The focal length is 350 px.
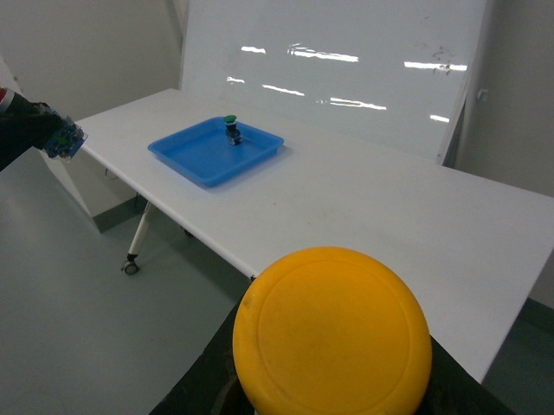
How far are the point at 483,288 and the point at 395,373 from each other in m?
0.520

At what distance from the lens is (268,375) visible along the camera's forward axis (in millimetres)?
62

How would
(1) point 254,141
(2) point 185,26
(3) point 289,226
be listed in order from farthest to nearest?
(2) point 185,26, (1) point 254,141, (3) point 289,226

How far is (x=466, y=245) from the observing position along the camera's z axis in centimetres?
56.6

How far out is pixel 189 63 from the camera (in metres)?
1.411

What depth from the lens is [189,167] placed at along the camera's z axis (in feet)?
2.919

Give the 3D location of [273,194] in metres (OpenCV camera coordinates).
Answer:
(-0.017, -0.046, 0.741)

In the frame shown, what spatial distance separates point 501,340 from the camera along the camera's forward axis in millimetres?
434

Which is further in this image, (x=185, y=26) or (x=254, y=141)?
(x=185, y=26)

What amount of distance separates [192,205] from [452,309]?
0.526 metres

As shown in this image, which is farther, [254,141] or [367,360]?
[254,141]

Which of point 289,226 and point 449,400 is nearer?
point 449,400

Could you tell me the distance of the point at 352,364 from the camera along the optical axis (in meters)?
0.064

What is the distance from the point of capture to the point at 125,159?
0.978 meters

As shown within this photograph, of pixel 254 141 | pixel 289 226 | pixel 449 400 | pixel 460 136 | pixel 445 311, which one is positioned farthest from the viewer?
pixel 254 141

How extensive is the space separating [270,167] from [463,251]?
459 millimetres

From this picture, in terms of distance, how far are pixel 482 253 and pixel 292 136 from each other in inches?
22.91

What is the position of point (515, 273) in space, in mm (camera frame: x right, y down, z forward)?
(351, 87, 511)

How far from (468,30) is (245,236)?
61.7 cm

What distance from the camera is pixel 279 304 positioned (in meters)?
0.070

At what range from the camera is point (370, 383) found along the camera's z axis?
62 millimetres

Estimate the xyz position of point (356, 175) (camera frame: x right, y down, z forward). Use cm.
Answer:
(16.6, -8.9, 76.2)
